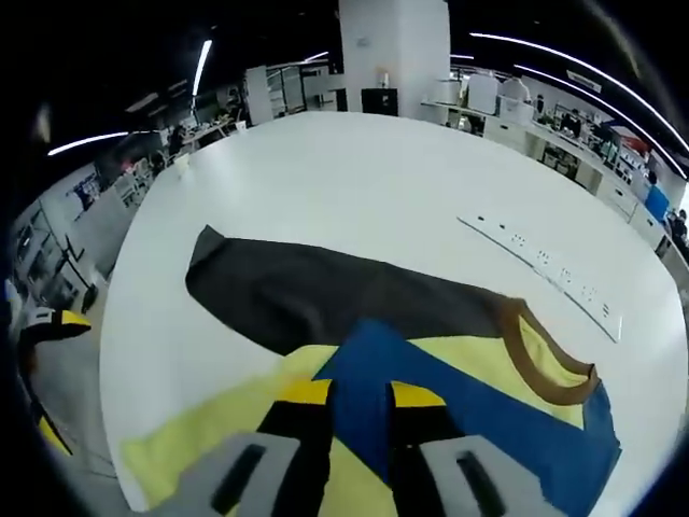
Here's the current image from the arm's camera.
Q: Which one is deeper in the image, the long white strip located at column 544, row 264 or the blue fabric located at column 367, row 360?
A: The long white strip.
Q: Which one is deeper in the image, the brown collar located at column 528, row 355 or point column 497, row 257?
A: Point column 497, row 257.
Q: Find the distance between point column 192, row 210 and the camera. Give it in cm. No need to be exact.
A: Around 39 cm.
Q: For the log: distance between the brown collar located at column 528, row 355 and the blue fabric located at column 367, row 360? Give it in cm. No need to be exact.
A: Around 14 cm.
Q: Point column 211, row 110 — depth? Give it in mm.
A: Around 3645 mm.
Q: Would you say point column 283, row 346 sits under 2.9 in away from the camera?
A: No.
